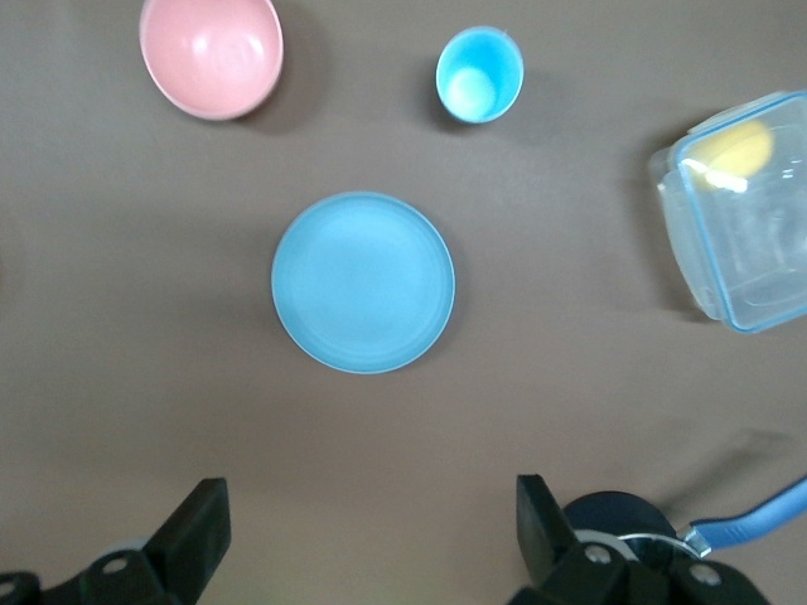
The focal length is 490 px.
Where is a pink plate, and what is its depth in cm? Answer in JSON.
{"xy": [211, 51], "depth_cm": 49.3}
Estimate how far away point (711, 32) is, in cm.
47.7
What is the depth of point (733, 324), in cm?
46.8
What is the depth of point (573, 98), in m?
0.496
